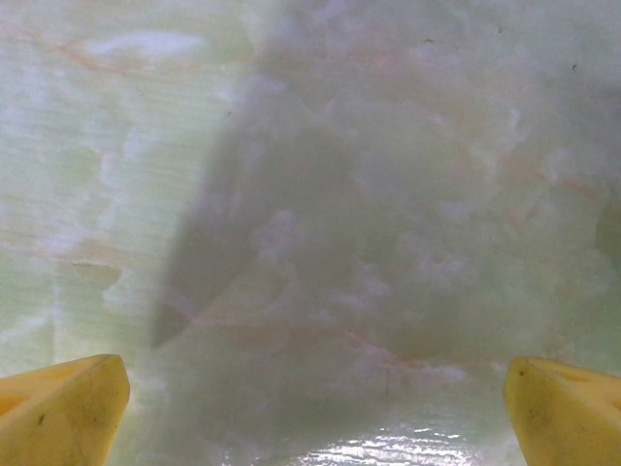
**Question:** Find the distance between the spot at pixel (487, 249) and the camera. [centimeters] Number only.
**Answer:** 11.7

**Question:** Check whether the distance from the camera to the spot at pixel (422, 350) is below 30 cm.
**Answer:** yep

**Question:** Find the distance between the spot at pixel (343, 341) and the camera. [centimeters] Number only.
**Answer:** 10.9

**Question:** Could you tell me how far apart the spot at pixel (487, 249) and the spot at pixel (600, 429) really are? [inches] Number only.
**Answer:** 2.3

